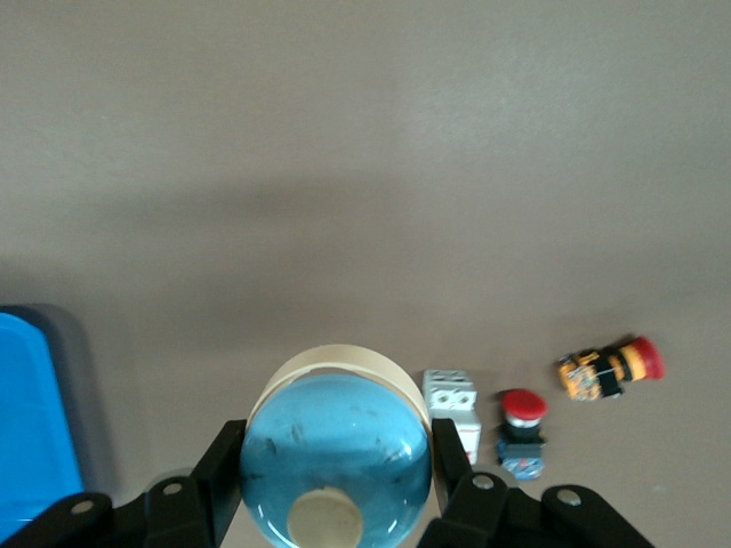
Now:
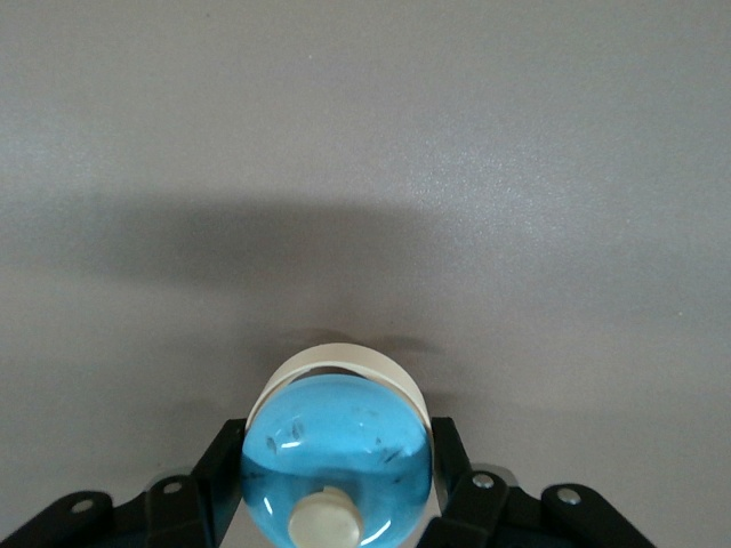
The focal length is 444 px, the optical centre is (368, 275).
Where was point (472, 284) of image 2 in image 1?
[590, 136]
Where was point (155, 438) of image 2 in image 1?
[446, 241]
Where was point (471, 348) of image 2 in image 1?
[592, 168]
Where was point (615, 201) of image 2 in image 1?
[655, 82]
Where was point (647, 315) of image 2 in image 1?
[676, 135]
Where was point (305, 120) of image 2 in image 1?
[503, 72]
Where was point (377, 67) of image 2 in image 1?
[535, 39]
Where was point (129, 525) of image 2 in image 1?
on the gripper
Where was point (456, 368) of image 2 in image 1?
[586, 178]
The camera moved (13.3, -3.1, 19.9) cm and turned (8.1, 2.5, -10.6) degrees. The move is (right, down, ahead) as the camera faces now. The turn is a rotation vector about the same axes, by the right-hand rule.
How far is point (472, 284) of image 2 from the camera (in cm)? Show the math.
Same point in image 1: (590, 136)
Lens distortion: small
Corrected for the turn = (590, 136) rotated by (-8.1, -2.5, 10.6) degrees = (576, 243)
Disparity in x = 576 - 472 = 104 px
Pixels from centre = 576 - 368 = 208 px
Depth = (focal length * move right - pixels from centre * move ahead) / disparity = (444 * 13.3 - 208 * 19.9) / 104 = (5905.2 - 4139.2) / 104 = 1766 / 104 = 17.0 cm
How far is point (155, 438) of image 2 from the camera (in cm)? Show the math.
Same point in image 1: (446, 241)
Lens distortion: small
Corrected for the turn = (446, 241) rotated by (-8.1, -2.5, 10.6) degrees = (425, 317)
Disparity in x = 425 - 155 = 270 px
Pixels from centre = 425 - 368 = 57 px
Depth = (focal length * move right - pixels from centre * move ahead) / disparity = (444 * 13.3 - 57 * 19.9) / 270 = (5905.2 - 1134.3) / 270 = 4770.9 / 270 = 17.7 cm
